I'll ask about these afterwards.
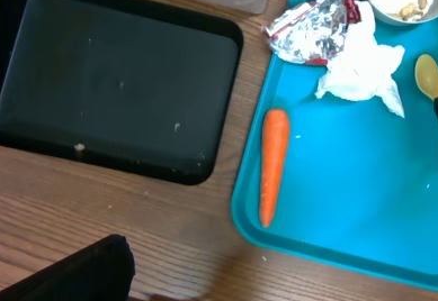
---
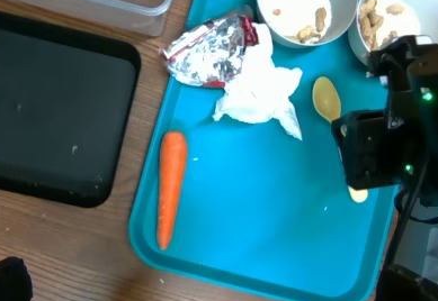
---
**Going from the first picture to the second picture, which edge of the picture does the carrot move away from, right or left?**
Right

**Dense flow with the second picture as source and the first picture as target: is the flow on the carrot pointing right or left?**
Right

